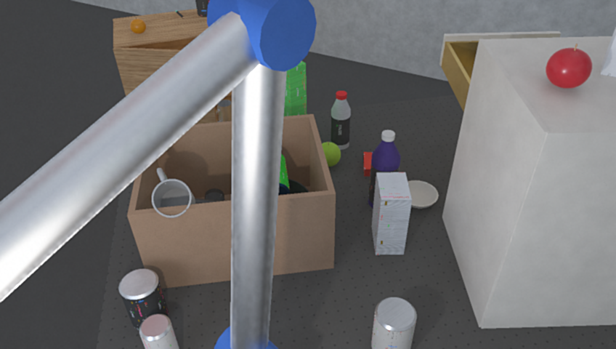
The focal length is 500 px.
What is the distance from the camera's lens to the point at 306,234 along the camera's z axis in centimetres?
104.4

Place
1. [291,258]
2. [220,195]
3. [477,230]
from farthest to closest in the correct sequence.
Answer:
[220,195]
[291,258]
[477,230]

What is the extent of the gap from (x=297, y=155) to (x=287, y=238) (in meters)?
0.293

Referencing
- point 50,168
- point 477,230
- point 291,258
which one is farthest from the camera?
point 291,258

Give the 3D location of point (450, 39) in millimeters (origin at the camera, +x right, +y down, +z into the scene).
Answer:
(348, -329, 1221)

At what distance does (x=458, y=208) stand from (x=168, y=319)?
0.652m

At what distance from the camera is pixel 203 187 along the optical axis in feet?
4.251

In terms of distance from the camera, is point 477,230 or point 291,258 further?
point 291,258

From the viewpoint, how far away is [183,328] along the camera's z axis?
100.6cm

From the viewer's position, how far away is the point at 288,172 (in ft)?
4.276

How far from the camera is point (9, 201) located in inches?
15.09

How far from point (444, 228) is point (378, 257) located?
190 millimetres

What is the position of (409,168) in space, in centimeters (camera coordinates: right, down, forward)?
(28.4, -1.7, 140.1)

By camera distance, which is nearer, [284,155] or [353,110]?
[284,155]

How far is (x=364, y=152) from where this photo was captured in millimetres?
1420

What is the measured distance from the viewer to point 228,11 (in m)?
0.470

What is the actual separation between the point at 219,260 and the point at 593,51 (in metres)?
0.825

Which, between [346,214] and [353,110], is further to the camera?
[353,110]

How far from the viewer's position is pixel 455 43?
48.03 inches

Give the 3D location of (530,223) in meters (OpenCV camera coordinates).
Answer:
(0.363, 0.080, 0.815)

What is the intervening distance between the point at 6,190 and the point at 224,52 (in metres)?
2.569

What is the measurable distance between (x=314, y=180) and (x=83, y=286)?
134.9cm

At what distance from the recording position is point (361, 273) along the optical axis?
111.1 centimetres
